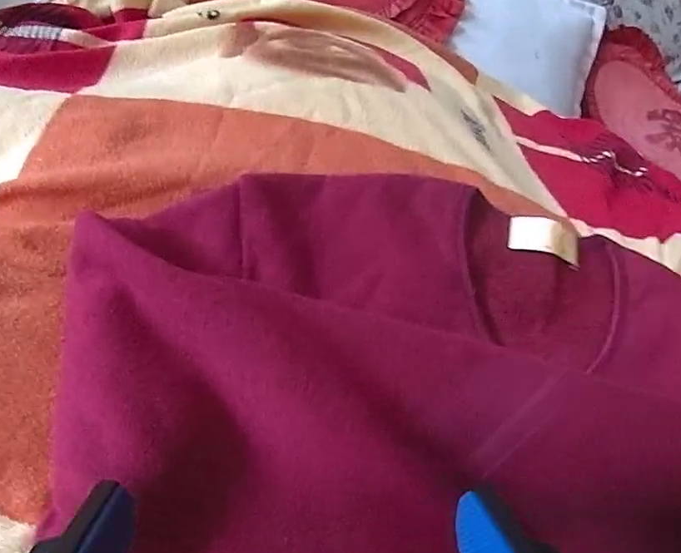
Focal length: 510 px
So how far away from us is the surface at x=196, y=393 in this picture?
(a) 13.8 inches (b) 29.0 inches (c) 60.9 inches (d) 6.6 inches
(d) 6.6 inches
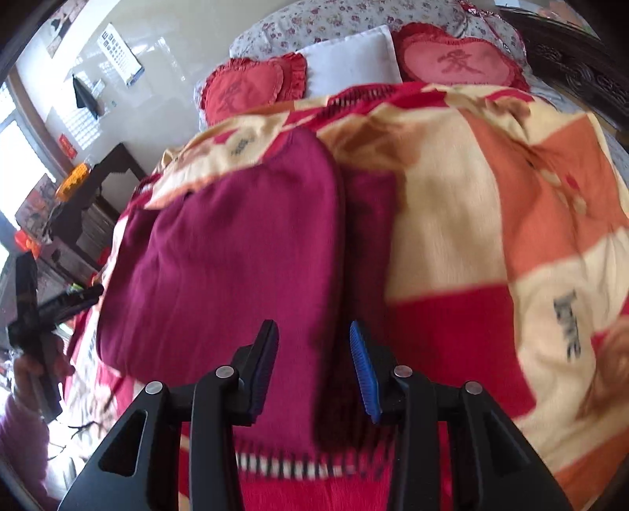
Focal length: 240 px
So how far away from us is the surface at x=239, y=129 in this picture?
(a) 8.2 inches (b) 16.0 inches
(b) 16.0 inches
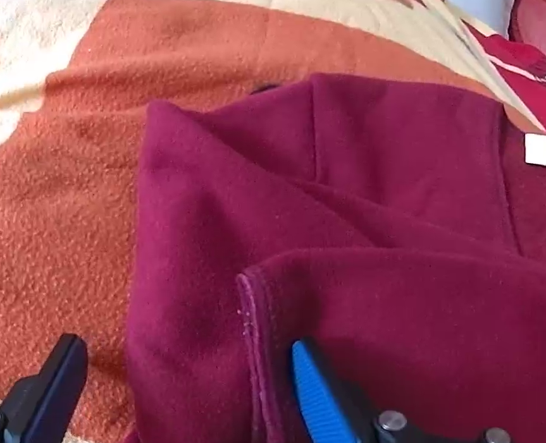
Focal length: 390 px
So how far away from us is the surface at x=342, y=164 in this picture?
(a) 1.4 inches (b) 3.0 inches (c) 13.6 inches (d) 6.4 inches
(d) 6.4 inches
